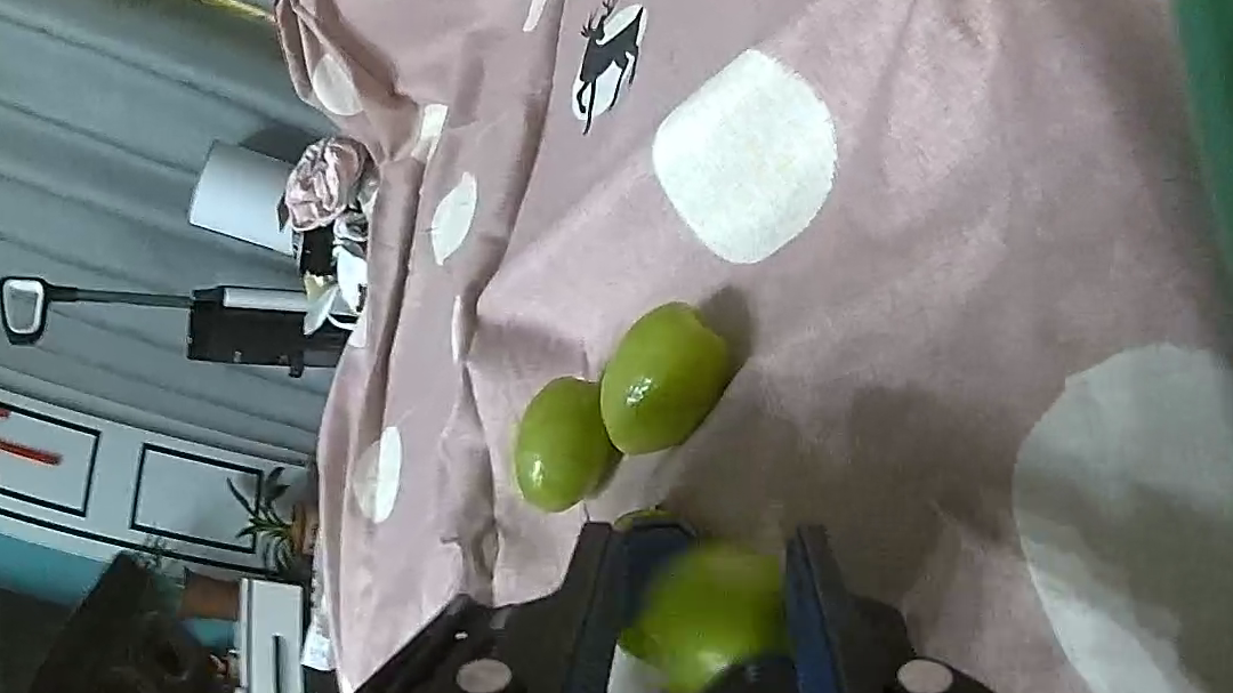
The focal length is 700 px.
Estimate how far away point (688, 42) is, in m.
0.289
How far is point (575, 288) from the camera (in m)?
0.286
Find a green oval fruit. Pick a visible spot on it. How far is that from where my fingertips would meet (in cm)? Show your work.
Where the fingertips would meet: pixel (714, 560), depth ≈ 12.9 cm
Green oval fruit: pixel (563, 450), depth ≈ 24.4 cm
Ahead = object depth - fingertip depth = 24.4 - 12.9 = 11.5 cm
Right of the fingertips ≈ -5.2 cm
Down from the fingertips ≈ -0.7 cm
Total distance = √(ahead² + right² + down²) = √(11.5² + (-5.2)² + (-0.7)²) = 12.6 cm
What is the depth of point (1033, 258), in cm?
13.5
